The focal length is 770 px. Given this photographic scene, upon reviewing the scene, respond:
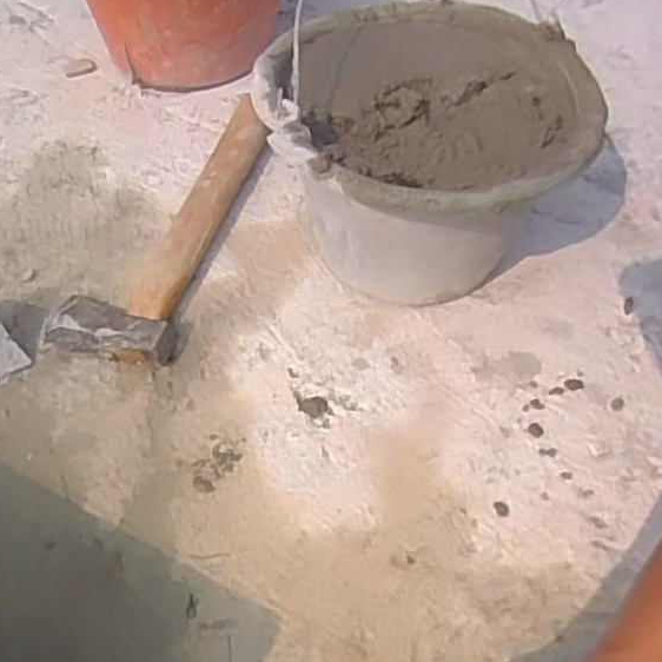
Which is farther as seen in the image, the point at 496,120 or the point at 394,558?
the point at 496,120

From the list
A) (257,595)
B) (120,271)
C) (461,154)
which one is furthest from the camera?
(120,271)

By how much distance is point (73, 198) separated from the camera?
739mm

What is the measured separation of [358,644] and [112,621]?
15.9cm

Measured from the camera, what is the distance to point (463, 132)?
0.590 m

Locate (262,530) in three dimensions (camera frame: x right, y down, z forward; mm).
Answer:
(-50, 137, 540)

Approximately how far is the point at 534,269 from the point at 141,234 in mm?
351

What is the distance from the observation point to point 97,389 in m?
0.608

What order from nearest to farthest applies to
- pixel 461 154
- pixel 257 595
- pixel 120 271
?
pixel 257 595 < pixel 461 154 < pixel 120 271

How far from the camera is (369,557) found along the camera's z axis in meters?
0.532

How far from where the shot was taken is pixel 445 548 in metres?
0.538

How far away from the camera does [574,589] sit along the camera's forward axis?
1.731ft

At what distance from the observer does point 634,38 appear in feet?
2.916

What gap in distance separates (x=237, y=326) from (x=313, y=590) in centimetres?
22.5

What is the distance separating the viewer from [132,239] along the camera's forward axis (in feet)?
2.326

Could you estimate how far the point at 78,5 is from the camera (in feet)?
3.092

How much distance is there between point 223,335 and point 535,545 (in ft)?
0.919

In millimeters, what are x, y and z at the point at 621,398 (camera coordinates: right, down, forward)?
(210, 48, 611)

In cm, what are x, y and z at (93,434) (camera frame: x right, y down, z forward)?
(-18.4, 7.9, 58.1)

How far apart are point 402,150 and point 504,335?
6.72 inches

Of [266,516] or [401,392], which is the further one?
[401,392]

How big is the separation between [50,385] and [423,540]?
311 mm

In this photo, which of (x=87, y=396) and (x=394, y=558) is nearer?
(x=394, y=558)
